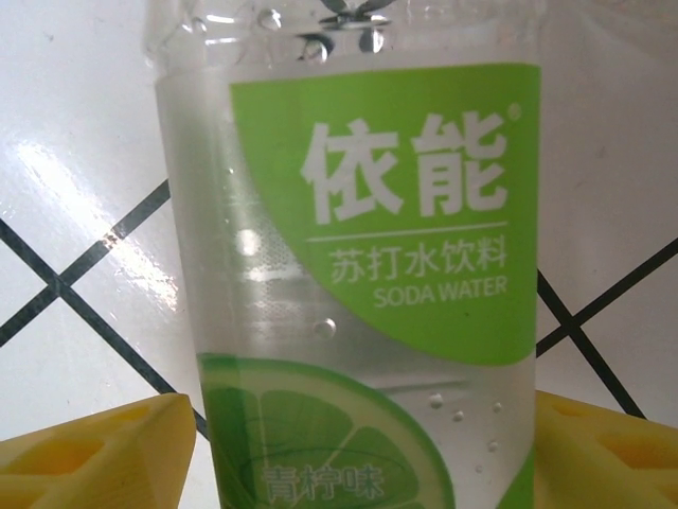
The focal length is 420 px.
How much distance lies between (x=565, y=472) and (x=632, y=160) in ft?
0.276

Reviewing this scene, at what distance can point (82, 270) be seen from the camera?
0.357 ft

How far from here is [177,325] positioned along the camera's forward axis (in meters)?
0.113

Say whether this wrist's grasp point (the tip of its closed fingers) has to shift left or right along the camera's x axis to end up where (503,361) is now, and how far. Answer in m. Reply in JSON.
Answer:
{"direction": "right", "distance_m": 0.022}

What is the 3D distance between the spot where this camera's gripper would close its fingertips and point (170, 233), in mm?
63

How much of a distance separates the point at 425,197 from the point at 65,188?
3.74 inches

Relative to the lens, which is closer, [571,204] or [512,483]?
[512,483]

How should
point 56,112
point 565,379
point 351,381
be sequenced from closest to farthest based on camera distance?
point 351,381 → point 56,112 → point 565,379

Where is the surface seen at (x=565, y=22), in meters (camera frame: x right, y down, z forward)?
(0.056, -0.058, 0.102)

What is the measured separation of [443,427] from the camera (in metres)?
0.060

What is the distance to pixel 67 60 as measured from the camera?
98mm

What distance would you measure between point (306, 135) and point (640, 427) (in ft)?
0.239

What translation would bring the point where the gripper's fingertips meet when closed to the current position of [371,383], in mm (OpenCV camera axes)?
(3, -17, -34)

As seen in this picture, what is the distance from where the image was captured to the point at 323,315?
0.058 meters

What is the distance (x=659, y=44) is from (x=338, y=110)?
10.2 centimetres

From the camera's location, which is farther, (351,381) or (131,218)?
(131,218)

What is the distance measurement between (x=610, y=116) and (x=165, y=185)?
11.6 centimetres

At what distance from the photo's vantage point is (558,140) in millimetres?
108

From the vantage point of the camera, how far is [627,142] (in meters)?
0.109

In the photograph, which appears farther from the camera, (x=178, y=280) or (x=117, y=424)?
(x=178, y=280)

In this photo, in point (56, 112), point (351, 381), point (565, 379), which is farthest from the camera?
point (565, 379)

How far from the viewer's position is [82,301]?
11.1cm

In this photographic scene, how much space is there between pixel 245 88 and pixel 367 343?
1.46 inches

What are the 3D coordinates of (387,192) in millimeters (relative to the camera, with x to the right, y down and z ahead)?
(6, -9, 54)

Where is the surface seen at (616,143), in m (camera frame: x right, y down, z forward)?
(0.073, -0.030, 0.109)

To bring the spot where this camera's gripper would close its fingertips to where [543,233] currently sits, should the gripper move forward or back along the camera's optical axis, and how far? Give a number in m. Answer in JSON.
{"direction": "forward", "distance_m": 0.020}

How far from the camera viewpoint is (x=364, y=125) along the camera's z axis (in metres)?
0.053
